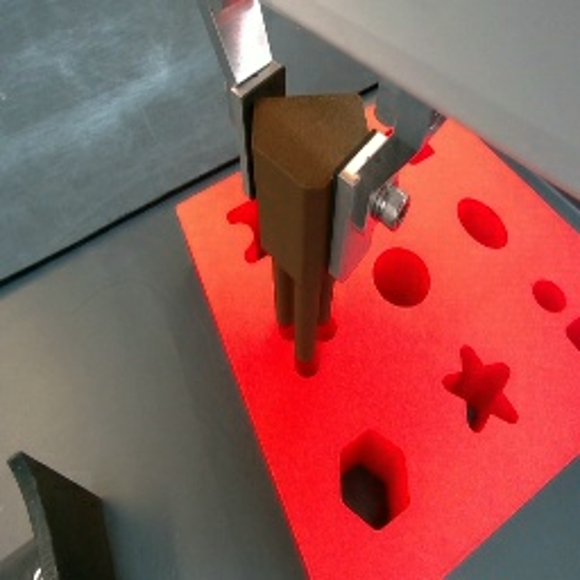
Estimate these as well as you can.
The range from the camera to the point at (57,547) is 16.0 cm.
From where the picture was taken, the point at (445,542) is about 15.8 cm away.
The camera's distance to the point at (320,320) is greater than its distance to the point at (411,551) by 3.2 cm.
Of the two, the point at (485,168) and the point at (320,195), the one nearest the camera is the point at (320,195).
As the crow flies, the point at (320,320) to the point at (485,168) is 16.8 cm.
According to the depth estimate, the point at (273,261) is 16.9 cm from the camera.
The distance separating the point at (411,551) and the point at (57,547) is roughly 16.1 cm.
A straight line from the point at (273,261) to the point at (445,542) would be 12.4 cm long.
